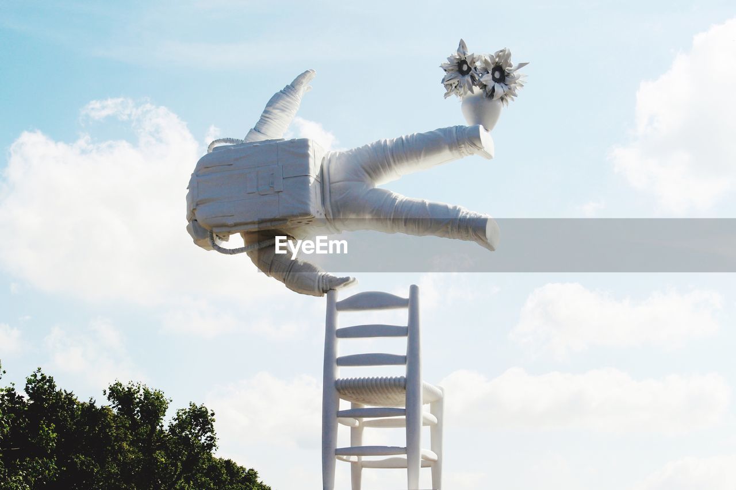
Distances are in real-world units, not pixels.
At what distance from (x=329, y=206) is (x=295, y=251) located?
783 mm

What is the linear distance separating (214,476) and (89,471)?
17.3 feet

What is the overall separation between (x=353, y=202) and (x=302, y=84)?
95.9 inches

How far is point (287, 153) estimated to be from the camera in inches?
402

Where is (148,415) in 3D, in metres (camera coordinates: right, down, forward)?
(-6.16, 4.77, 24.61)

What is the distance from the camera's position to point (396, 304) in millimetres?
10023

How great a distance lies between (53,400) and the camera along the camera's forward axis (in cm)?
2253

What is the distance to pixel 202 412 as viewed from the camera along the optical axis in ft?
83.1

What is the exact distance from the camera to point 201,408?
83.4 ft

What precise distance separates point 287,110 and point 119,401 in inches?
607

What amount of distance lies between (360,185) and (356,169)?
0.21m

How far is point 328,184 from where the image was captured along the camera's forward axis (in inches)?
405

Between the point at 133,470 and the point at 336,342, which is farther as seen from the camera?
the point at 133,470

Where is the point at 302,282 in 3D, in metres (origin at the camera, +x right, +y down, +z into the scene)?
(-0.77, 0.45, 10.37)

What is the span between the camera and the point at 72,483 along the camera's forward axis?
22.3 meters

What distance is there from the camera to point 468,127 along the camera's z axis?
32.8 ft

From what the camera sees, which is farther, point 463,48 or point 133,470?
point 133,470

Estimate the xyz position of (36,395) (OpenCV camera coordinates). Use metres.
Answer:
(-8.45, 3.84, 22.41)

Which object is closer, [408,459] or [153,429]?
[408,459]

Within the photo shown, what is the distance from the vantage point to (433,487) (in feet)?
34.9

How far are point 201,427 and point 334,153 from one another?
55.0 feet
